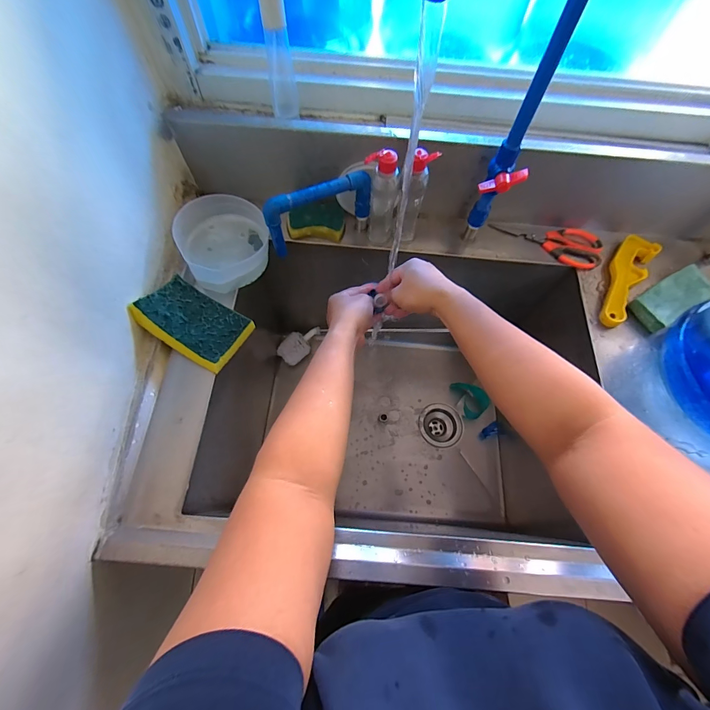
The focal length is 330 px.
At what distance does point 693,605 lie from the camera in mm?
176

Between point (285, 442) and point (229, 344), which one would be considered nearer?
point (285, 442)

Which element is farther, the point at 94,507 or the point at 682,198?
the point at 682,198

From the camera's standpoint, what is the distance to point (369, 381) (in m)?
0.91

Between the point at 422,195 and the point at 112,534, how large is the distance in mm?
640

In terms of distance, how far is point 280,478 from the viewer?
11.22 inches

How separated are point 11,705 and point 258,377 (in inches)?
24.67

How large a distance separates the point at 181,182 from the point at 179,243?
176mm

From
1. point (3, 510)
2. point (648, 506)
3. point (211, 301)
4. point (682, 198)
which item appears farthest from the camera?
point (682, 198)

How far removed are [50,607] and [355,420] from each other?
61.9 centimetres

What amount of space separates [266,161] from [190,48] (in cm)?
17.7

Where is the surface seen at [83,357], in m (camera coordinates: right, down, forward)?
(-0.308, 0.003, 0.380)

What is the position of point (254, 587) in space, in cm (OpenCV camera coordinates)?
(-5.9, 13.7, 19.7)

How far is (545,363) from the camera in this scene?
32.5 cm

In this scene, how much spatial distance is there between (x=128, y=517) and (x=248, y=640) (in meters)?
0.35

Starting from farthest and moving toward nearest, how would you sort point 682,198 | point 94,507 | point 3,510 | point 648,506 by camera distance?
point 682,198 > point 94,507 > point 3,510 > point 648,506

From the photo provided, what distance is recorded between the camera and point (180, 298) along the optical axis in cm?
50.9

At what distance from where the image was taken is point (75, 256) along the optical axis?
374mm

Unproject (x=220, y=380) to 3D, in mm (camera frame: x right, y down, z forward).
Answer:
(-214, 41, 533)

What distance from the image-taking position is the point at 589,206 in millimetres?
641

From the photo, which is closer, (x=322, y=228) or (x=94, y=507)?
(x=94, y=507)

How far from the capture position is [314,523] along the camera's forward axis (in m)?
0.27

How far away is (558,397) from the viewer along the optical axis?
307 millimetres
